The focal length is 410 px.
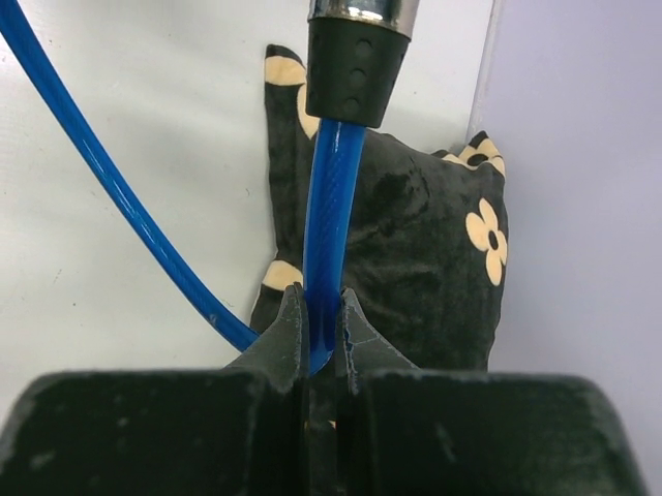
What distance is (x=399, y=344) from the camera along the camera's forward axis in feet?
1.307

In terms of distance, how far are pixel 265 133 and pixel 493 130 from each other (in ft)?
1.337

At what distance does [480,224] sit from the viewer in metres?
0.455

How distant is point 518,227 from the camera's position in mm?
624

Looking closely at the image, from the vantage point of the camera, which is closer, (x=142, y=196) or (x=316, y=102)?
(x=316, y=102)

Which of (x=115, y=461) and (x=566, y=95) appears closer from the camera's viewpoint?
(x=115, y=461)

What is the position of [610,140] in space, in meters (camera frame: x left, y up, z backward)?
(-0.377, 0.147, -0.538)

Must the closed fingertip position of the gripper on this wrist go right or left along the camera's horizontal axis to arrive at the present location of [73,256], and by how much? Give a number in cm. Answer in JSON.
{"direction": "left", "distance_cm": 24.5}

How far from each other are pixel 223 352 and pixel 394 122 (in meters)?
0.406

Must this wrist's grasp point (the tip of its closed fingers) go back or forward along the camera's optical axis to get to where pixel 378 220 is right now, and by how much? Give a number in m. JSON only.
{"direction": "forward", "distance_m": 0.267}

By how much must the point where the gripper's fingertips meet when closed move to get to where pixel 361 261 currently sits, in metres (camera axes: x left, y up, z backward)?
(-0.033, 0.004, -0.265)

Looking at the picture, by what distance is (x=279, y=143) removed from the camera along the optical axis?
46.5 centimetres

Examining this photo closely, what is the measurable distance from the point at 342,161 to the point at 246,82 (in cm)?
40.3

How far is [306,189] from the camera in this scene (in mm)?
448

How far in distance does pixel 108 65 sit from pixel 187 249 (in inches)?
7.66

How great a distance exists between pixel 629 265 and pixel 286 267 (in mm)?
433

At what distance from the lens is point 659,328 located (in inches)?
18.76

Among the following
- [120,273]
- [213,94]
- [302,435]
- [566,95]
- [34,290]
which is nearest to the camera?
[302,435]

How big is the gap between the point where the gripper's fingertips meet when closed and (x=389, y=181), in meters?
0.292

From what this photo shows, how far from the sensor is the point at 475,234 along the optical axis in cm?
44.4

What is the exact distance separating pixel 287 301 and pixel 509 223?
59.6cm

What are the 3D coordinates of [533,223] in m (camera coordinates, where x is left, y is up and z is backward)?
(-0.306, 0.039, -0.607)

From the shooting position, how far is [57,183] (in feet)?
1.205

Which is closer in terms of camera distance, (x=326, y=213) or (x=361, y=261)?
(x=326, y=213)

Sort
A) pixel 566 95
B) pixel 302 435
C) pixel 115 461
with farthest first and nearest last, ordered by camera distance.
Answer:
pixel 566 95 → pixel 302 435 → pixel 115 461

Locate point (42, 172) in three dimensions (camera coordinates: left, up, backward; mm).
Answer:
(259, 70, -360)

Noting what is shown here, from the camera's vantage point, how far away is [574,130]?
0.576 metres
